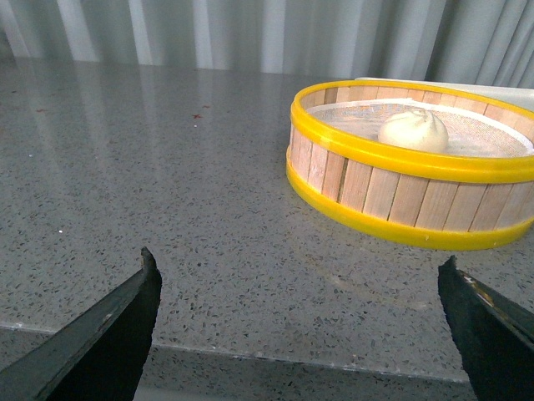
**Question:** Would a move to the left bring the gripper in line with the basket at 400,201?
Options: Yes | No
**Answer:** No

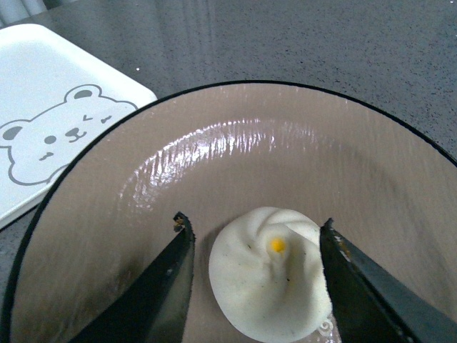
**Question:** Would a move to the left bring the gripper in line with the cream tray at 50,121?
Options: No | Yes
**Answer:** Yes

